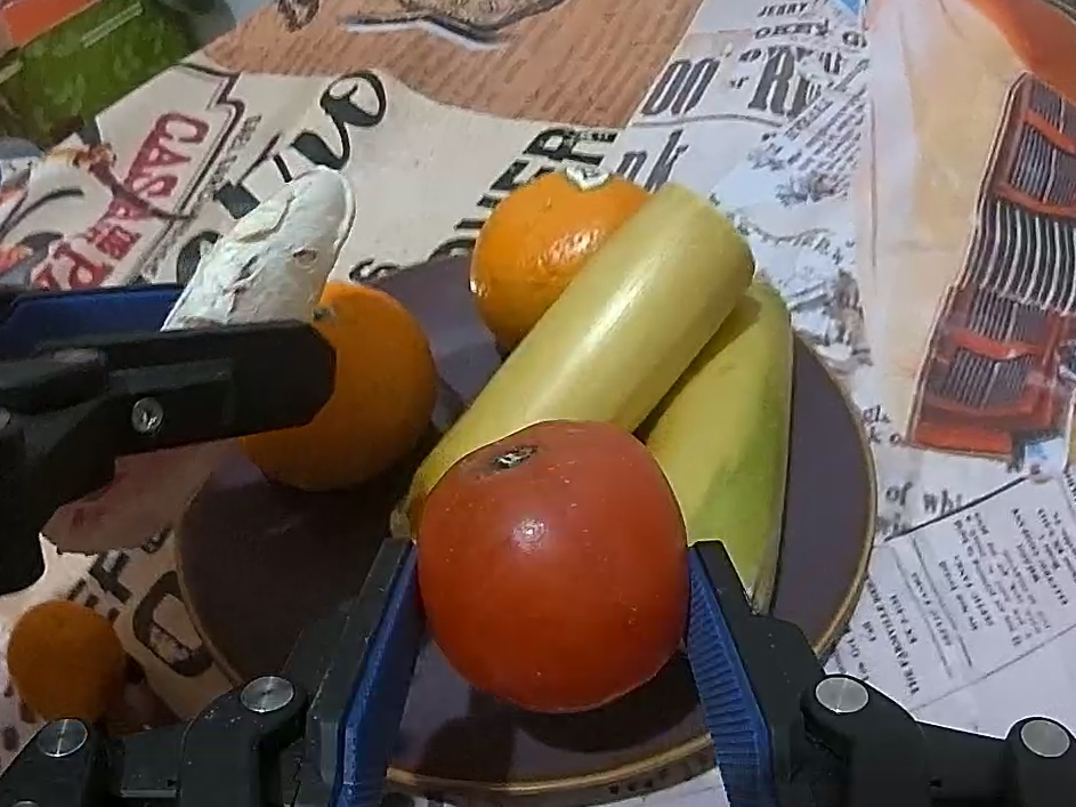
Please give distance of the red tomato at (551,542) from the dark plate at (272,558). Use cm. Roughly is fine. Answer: around 11 cm
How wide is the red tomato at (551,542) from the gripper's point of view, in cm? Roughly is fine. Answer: around 4 cm
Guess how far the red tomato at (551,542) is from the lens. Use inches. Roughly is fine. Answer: around 4 in
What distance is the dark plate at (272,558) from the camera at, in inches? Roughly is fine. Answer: around 7 in
